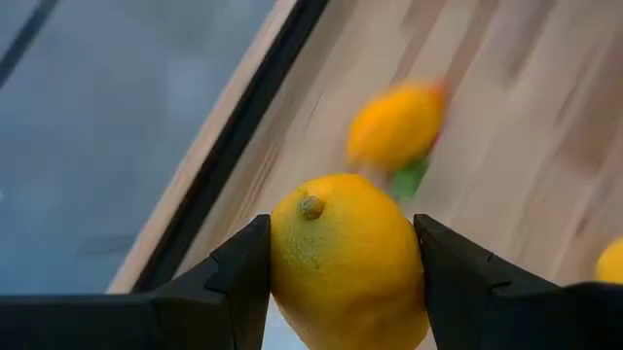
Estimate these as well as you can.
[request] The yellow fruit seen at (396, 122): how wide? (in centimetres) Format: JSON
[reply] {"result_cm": 6.7}
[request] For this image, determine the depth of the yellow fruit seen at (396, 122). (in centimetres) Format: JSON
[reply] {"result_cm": 22.2}
